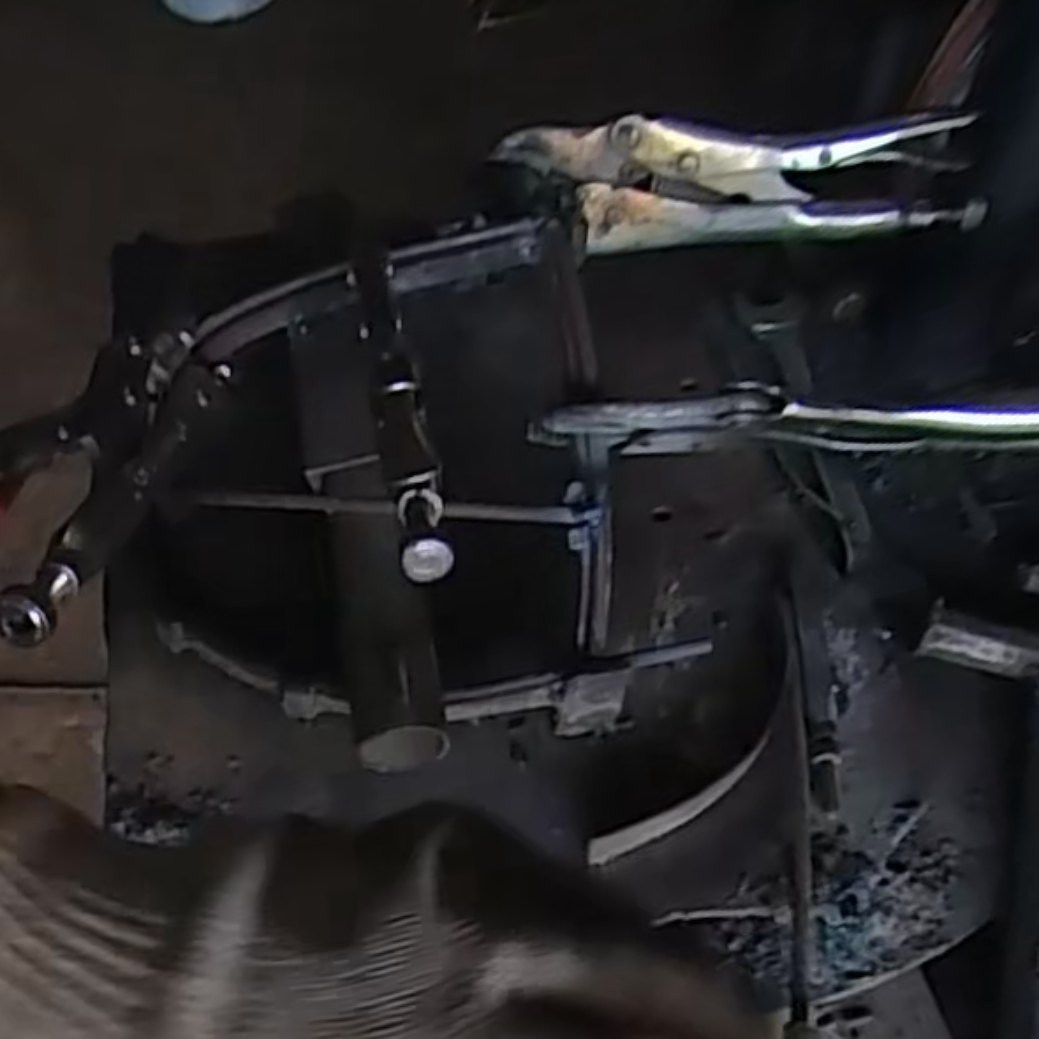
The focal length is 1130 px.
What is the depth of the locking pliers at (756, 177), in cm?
42.6
